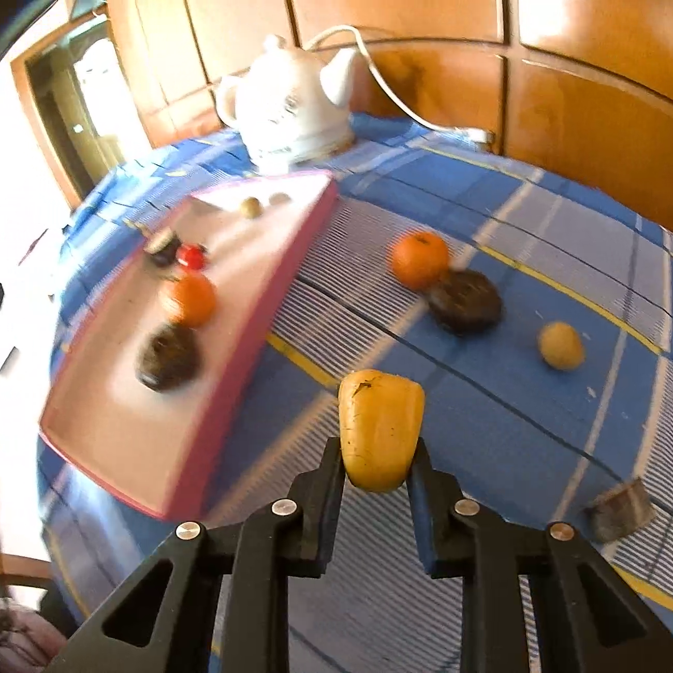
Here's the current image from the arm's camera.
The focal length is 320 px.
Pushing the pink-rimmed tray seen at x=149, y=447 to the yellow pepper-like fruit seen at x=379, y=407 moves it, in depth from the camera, closer
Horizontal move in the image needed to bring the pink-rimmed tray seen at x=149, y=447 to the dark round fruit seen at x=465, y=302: right.
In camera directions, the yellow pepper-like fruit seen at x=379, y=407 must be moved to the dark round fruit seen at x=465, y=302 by 50 mm right, 49 mm up and 70 mm forward.
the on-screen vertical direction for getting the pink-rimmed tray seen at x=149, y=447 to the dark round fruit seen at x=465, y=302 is up
